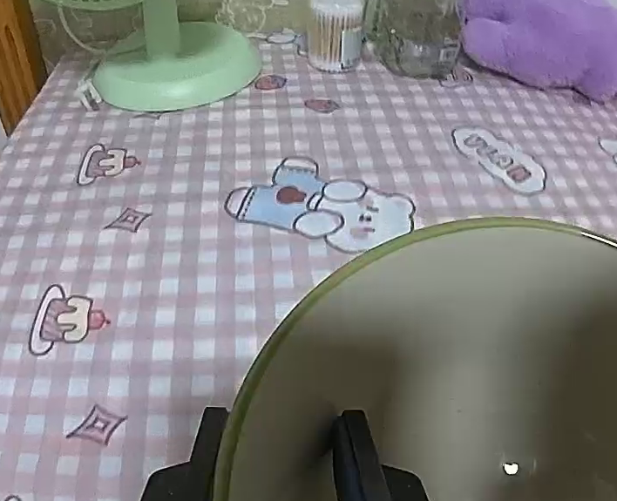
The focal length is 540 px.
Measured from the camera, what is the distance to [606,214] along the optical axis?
0.401m

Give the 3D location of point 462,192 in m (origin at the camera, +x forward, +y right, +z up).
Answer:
(0.406, 0.120, 0.046)

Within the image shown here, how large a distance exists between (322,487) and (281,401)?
2.8cm

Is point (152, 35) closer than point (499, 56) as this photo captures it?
Yes

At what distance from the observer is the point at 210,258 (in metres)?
0.349

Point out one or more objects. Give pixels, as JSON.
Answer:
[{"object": "smoked-glass bowl", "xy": [493, 374]}]

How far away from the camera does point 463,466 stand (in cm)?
13.5

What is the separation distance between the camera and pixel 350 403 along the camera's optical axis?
0.120m

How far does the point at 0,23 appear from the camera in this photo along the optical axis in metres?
0.517

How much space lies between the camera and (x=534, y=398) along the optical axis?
0.133 meters

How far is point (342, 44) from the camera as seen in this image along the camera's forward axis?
20.00 inches

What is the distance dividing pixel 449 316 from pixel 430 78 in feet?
1.500

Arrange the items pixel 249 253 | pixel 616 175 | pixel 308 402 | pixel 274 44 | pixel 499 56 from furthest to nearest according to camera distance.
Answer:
pixel 274 44 → pixel 499 56 → pixel 616 175 → pixel 249 253 → pixel 308 402

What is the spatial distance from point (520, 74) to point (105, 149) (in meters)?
0.427

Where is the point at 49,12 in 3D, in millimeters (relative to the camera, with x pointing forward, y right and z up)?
(557, -312, 298)

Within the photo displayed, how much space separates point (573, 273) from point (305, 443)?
7.7cm

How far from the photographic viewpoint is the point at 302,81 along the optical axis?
513 mm

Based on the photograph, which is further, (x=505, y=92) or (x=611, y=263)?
(x=505, y=92)
